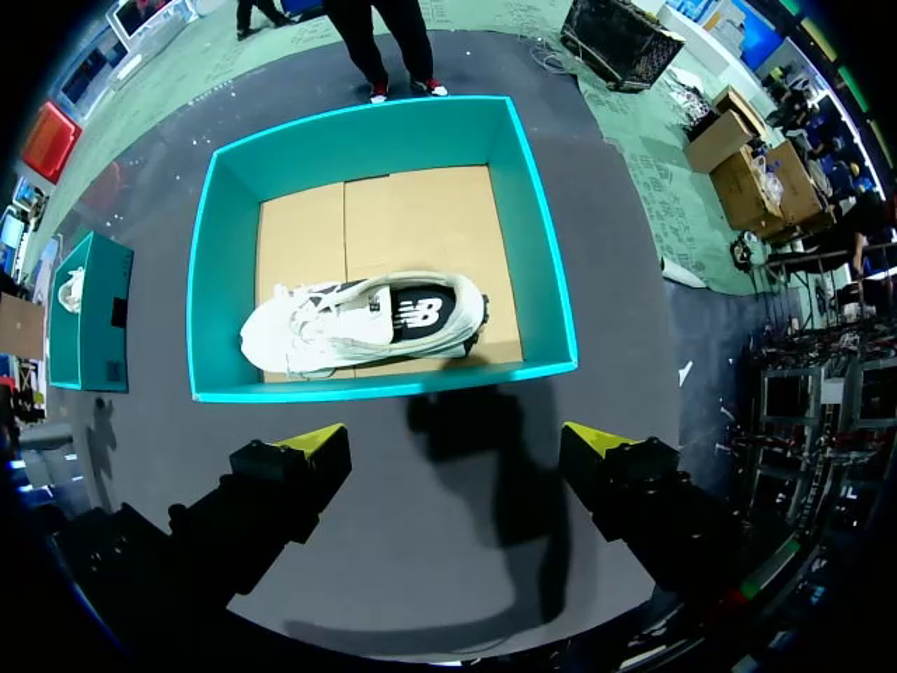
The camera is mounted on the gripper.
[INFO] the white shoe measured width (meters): 0.08
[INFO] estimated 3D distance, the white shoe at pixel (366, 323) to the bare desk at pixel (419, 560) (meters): 0.34
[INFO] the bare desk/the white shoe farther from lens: bare desk
